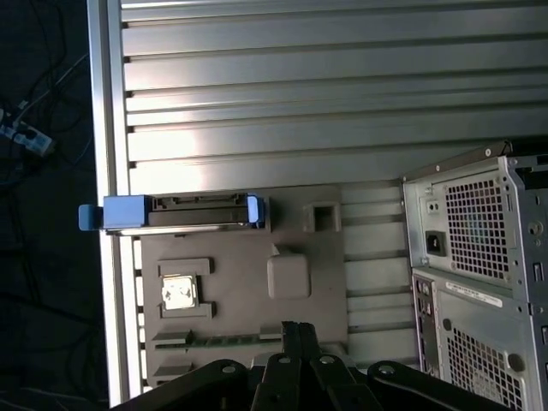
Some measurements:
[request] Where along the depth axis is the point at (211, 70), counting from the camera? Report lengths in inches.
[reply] 14.9 inches
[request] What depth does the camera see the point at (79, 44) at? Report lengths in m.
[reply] 1.196 metres
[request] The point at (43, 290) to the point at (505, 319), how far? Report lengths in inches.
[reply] 53.3 inches
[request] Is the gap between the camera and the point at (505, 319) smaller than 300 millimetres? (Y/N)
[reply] Y
